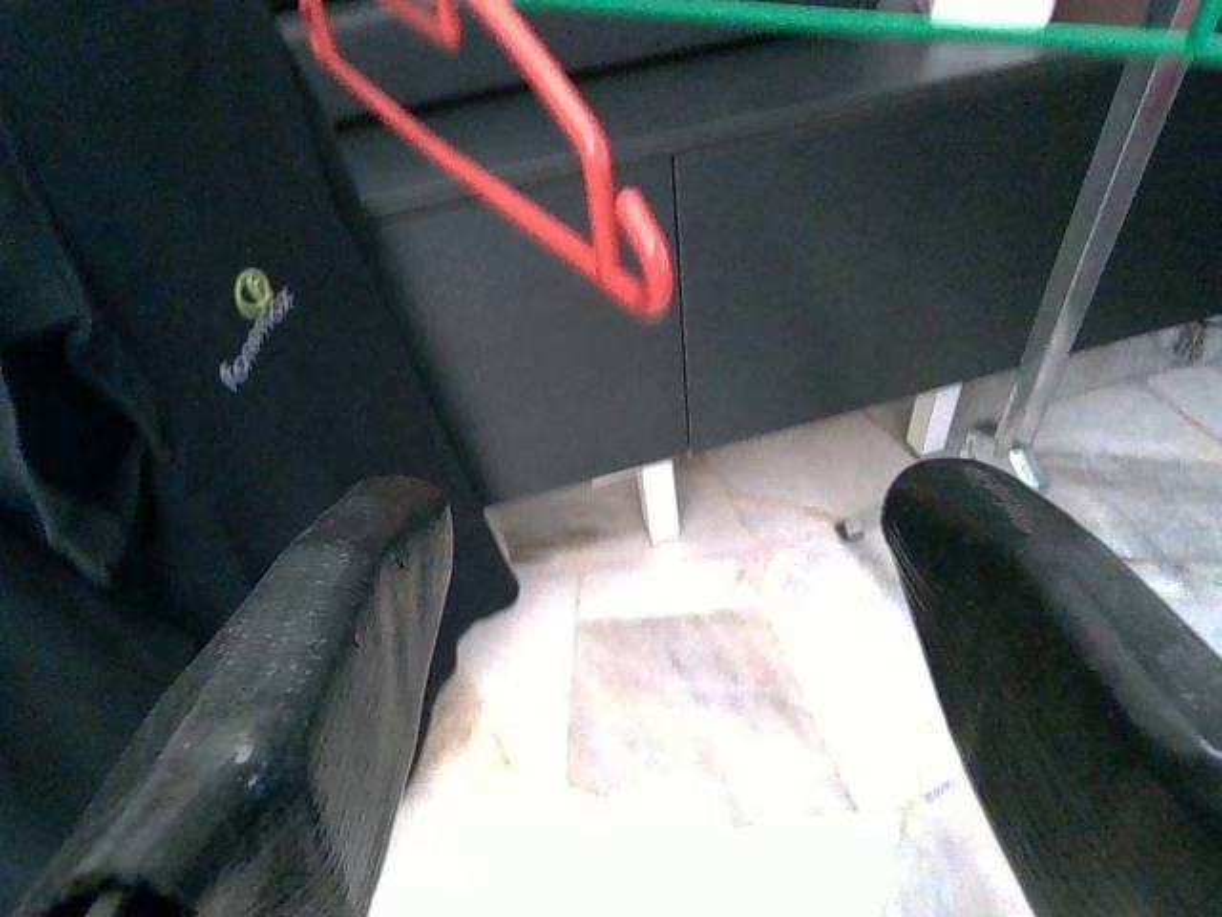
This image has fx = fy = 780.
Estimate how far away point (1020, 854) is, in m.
0.074
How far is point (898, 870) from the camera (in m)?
0.709
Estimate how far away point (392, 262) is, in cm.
56.0
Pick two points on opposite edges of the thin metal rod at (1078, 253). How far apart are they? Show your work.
True size ≈ 3.0 cm
Endpoints: (1061, 247), (1105, 264)
Size in the image = √((1105 − 1061)² + (264 − 247)²) = 47 px
